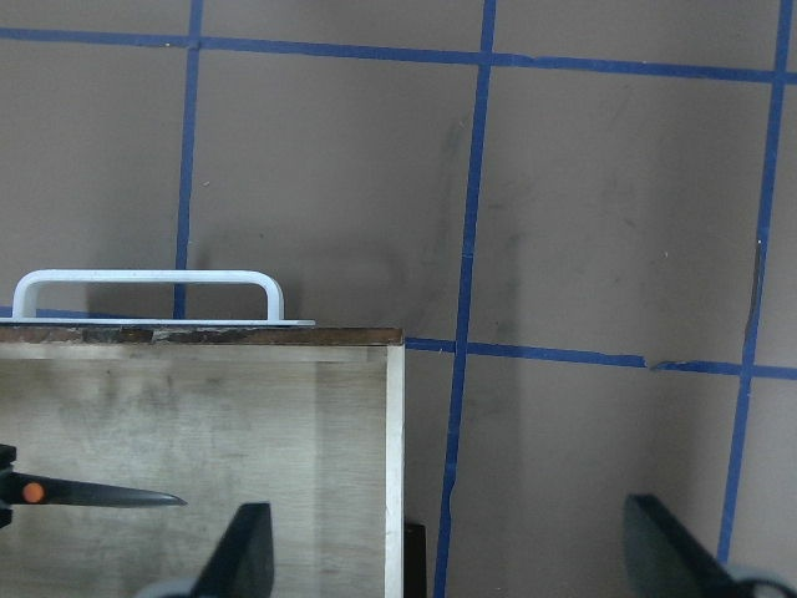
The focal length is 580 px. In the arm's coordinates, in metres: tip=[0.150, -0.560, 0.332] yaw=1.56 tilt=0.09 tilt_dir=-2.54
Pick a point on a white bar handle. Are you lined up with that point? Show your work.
White bar handle: at (26, 295)
Where the gripper would land: (438, 360)
Offset right in the image ≈ -0.261 m
Offset up in the image ≈ 0.061 m
Image right, in the arm's axes = (cos(yaw), sin(yaw)) = (cos(1.56), sin(1.56)) = (0.011, 1.000)
Image up, in the arm's axes = (-sin(yaw), cos(yaw)) = (-1.000, 0.011)
Move = offset right × image right + offset up × image up = -0.261 × (0.011, 1.000) + 0.061 × (-1.000, 0.011) = (-0.064, -0.260) m
Goal = tip + move = (0.150, -0.560) + (-0.064, -0.260) = (0.086, -0.820) m
Distance to move = √((-0.064)² + (-0.260)²) = 0.268 m
Lined up (within 0.02 m)? 0.268 ≥ 0.02, so no
